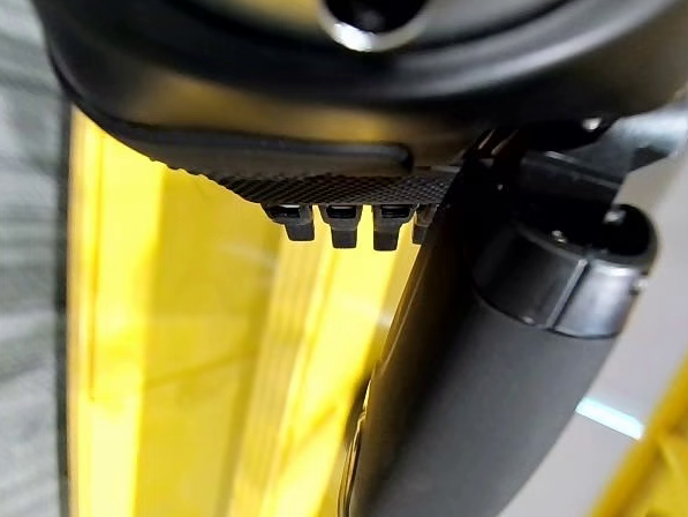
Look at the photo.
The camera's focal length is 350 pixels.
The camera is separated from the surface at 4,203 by fifty-five centimetres.
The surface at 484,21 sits five centimetres from the camera.
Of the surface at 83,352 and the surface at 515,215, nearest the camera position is the surface at 515,215.
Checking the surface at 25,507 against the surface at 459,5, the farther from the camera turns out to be the surface at 25,507.
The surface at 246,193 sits ten centimetres from the camera.
